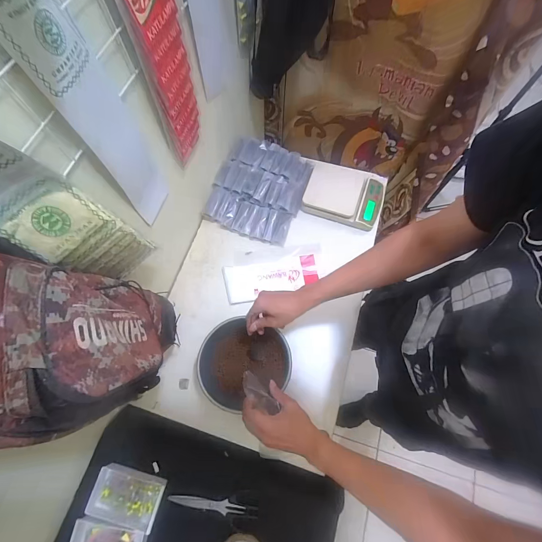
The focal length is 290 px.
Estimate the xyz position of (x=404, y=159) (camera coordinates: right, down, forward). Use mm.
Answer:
(505, -421, 1086)

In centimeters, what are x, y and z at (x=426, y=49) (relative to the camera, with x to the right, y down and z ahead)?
(42.4, -60.4, 78.6)

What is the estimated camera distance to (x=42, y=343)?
0.872 ft

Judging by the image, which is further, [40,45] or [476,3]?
[476,3]

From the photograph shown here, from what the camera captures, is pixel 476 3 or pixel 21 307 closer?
pixel 21 307

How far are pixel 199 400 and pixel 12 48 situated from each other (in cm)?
66.8

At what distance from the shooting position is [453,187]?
1514 mm

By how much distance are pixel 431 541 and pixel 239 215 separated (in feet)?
2.44

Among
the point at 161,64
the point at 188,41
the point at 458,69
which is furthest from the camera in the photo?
the point at 458,69

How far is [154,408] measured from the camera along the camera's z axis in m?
0.67

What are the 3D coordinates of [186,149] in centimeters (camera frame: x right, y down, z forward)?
(-18.5, -26.7, 63.1)

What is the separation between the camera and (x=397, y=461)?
3.772 feet

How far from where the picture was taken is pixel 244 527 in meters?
0.57

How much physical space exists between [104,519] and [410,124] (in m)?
1.32

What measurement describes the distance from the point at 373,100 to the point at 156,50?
2.633 ft

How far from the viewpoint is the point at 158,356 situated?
43.6 centimetres

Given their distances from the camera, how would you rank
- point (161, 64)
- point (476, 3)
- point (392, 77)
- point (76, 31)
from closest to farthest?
point (76, 31) < point (161, 64) < point (476, 3) < point (392, 77)

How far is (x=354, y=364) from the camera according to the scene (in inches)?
44.22

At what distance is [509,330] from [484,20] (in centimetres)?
85.8

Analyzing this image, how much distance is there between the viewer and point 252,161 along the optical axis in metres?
0.87

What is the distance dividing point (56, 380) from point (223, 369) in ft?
1.38

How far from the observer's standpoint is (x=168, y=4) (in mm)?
431

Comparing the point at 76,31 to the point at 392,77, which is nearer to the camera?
the point at 76,31
